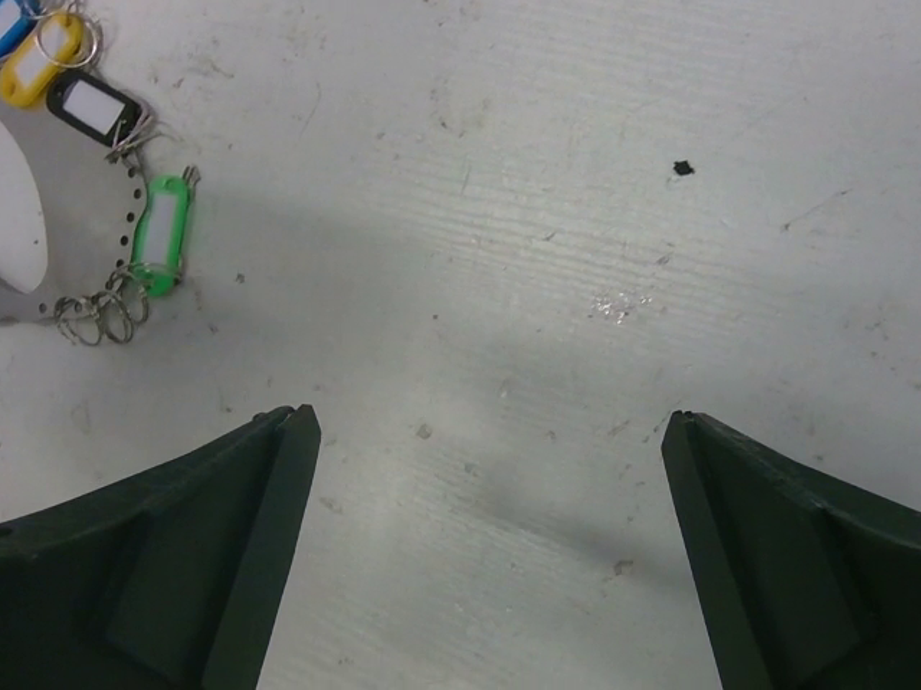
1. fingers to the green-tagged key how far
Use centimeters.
17.8
